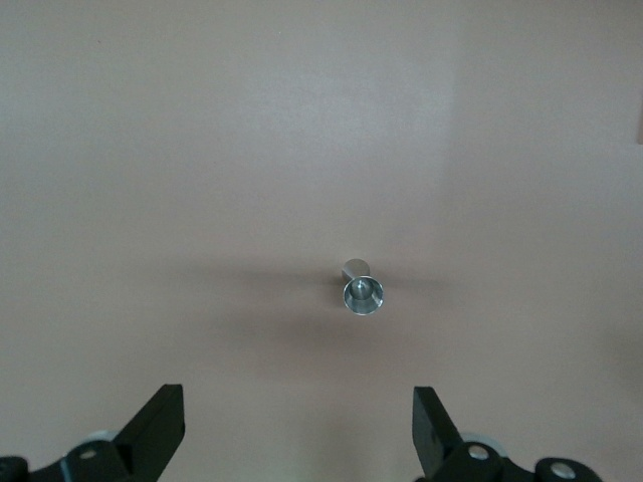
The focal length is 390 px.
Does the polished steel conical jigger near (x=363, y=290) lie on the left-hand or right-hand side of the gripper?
right
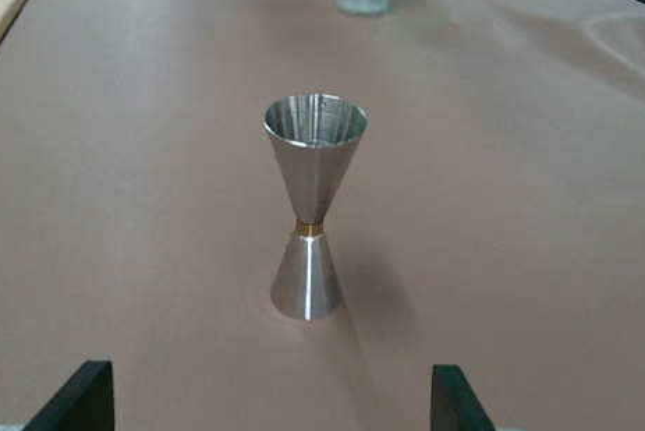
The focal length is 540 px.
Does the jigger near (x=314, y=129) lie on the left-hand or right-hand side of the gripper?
right
